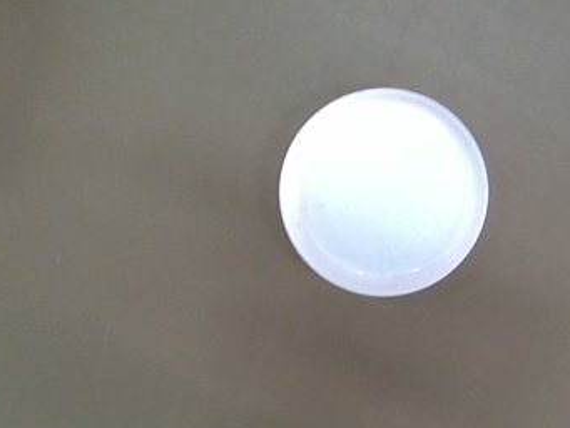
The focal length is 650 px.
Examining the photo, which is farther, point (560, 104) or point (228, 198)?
point (228, 198)

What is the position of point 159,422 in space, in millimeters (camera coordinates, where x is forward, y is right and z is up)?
(666, -125, -210)

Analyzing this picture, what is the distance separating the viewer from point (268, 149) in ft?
1.959

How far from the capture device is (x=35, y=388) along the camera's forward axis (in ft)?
2.234

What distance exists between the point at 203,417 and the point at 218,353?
71 mm

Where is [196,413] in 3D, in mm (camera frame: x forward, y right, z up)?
(657, -87, -201)

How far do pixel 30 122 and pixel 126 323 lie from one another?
0.666 feet

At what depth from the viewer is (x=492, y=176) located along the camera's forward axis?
1.858 ft

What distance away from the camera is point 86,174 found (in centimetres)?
63.1

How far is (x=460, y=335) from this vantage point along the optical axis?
0.597 metres

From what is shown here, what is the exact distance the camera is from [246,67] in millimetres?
588

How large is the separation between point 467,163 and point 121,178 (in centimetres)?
31.5

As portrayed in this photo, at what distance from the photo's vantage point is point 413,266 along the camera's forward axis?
58.7cm

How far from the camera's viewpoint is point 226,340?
2.090 ft

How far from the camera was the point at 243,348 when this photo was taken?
0.636 m

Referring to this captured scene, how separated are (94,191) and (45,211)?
0.052 m

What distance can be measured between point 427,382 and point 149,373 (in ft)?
0.899

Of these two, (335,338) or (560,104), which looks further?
(335,338)

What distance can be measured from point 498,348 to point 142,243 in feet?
1.156

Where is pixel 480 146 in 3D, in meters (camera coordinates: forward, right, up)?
(0.563, 0.174, 0.061)

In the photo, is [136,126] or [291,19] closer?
[291,19]
